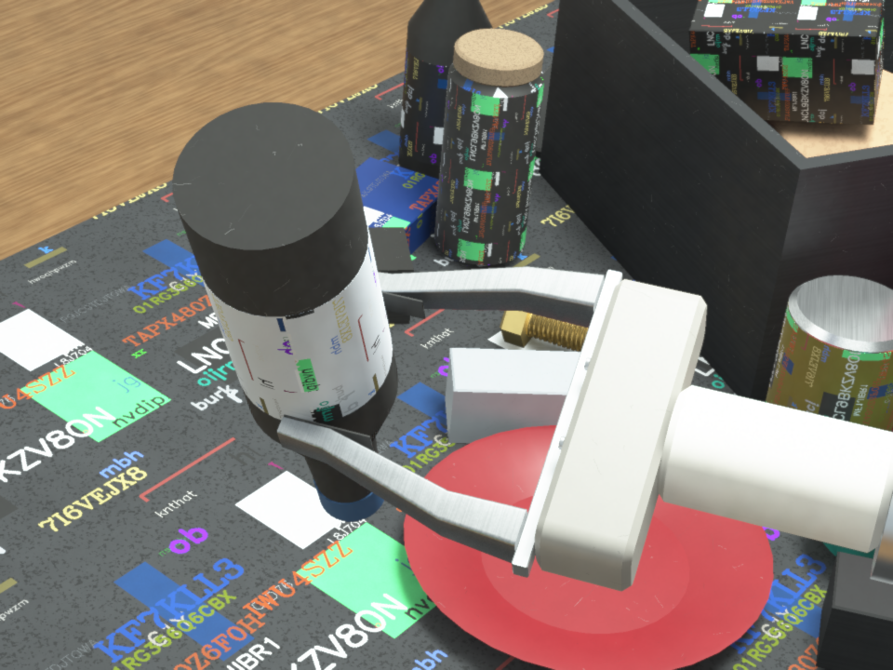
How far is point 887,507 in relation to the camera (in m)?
0.606

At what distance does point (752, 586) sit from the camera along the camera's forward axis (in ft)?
3.074

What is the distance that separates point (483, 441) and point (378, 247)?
0.585ft

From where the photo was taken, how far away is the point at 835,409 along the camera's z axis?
989 mm

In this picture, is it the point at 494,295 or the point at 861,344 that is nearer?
the point at 494,295

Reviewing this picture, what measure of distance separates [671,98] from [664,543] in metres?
0.299

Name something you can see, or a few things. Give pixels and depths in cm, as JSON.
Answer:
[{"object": "block", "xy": [504, 390], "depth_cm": 102.1}, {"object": "jar", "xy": [488, 147], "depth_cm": 114.0}]

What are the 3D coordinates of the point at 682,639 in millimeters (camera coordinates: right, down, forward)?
(121, 156, 905)

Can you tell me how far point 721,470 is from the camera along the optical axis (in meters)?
0.617

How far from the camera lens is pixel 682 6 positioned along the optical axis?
126.6 centimetres

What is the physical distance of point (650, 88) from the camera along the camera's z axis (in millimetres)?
1136

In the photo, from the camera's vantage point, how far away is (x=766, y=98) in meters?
1.186

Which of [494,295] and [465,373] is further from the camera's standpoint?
[465,373]

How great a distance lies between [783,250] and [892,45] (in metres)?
0.413

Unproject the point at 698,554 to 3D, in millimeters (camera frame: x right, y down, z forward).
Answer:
(138, 120, 969)

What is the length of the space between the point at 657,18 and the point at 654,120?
0.153 meters

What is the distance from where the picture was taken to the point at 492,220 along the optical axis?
46.14 inches

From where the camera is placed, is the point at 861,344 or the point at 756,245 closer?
the point at 861,344
